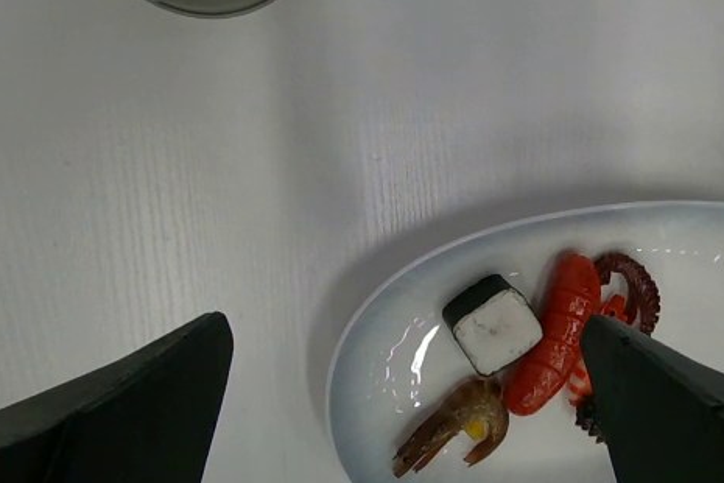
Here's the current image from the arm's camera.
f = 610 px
Q1. After mirroring the image left-to-right, is the shrimp near column 472, row 408 on the left or right side?
A1. left

Q2. Where would the shrimp near column 472, row 408 land, top or bottom, once the image is given a quarter-turn clockwise?
A2. bottom

